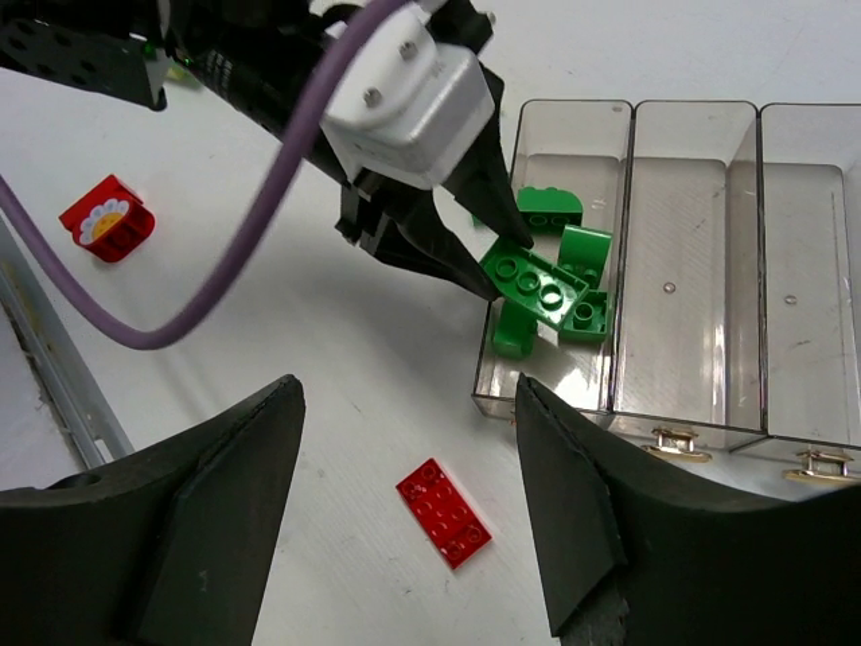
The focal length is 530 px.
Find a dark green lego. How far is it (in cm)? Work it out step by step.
Location: (528, 279)
Edge pixels: (486, 255), (572, 307)
Size in pixels = √((572 - 486)² + (307 - 255)²) = 100 px
Real size ≈ 6.2 cm
Depth = focal length · real size / size in pixels = 530 · 6.2 / 100 = 32.9 cm
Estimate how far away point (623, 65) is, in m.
0.453
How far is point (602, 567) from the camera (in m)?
0.077
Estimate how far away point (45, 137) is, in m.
0.572
